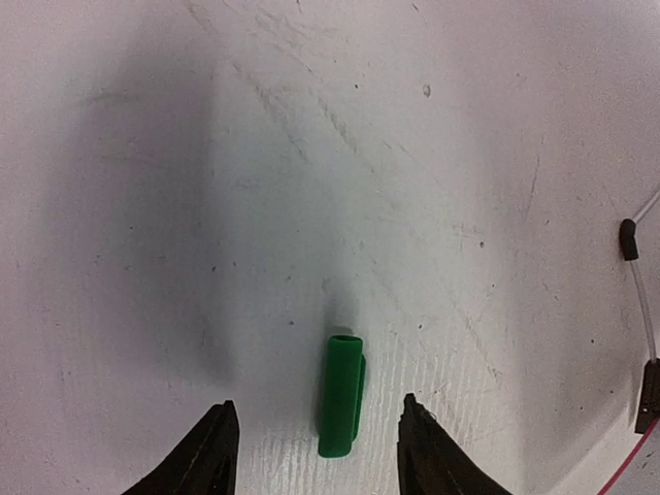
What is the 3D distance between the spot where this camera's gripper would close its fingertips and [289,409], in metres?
0.02

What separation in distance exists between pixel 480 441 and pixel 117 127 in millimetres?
190

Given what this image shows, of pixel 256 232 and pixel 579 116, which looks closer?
pixel 256 232

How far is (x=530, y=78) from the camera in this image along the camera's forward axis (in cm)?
14.4

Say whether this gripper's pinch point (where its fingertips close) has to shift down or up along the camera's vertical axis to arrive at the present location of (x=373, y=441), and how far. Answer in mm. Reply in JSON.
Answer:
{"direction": "down", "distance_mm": 23}

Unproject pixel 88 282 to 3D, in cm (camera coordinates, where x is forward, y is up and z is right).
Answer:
(9.4, -1.3, -7.3)

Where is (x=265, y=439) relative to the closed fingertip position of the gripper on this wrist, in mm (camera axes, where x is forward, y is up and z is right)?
(12, -16, -19)

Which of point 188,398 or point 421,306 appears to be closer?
point 188,398

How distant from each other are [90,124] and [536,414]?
8.95 inches

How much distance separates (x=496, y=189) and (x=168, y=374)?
0.465ft

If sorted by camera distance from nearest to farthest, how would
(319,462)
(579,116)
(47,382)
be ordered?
(47,382) → (319,462) → (579,116)

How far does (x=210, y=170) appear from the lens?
10.5cm

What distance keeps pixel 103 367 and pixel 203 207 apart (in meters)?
0.06

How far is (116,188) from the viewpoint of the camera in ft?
0.32

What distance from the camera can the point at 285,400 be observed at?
108 millimetres

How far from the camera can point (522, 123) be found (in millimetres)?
140

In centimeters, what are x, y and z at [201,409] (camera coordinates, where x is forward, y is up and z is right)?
(10.1, -5.5, -3.9)

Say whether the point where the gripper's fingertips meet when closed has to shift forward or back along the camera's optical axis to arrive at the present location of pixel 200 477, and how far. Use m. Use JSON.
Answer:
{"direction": "back", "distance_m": 0.032}

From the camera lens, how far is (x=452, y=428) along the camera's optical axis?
0.410 feet

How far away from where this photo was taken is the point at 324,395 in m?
0.11

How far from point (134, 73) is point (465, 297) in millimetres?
146

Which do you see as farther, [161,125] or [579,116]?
[579,116]

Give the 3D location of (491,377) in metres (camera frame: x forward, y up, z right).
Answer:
(0.130, -0.058, 0.073)

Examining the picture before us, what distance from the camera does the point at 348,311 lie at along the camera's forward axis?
0.12 metres

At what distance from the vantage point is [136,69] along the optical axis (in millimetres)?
99

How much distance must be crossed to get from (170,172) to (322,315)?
0.218ft

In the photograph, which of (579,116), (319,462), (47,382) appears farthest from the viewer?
(579,116)
